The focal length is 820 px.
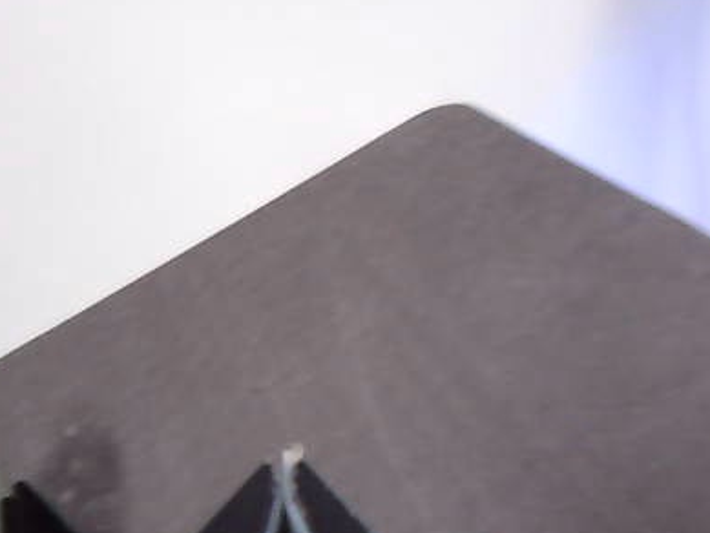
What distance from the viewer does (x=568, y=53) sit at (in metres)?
1.01

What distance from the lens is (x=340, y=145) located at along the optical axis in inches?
36.74

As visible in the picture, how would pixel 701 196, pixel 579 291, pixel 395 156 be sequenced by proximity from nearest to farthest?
pixel 579 291, pixel 395 156, pixel 701 196

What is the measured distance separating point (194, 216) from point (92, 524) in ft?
1.21

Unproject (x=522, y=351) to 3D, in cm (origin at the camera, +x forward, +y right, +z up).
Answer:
(64.5, 12.9, -6.6)

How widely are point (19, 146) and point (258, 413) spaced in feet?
1.15

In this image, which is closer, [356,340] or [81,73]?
[356,340]

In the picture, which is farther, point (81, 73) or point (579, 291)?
point (81, 73)

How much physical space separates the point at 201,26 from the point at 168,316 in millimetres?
285

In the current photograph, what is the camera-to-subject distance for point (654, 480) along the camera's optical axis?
0.53 meters

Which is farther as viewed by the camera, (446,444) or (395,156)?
(395,156)

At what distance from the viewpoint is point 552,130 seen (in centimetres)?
105.4

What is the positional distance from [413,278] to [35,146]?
0.38 metres

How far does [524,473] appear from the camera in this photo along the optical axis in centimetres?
55.9

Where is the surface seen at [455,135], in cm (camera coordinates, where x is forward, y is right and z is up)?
(91.4, 10.7, 14.0)

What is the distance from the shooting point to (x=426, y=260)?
2.517 ft

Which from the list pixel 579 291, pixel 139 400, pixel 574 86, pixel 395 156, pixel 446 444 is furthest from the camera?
pixel 574 86

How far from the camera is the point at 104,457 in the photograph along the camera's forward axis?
0.70 meters

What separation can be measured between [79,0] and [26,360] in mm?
365

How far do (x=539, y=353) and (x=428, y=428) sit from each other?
104 mm

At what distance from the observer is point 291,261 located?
2.729 feet

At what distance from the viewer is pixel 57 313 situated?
87.2 cm

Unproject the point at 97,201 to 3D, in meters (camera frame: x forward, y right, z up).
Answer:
(0.836, -0.265, 0.067)
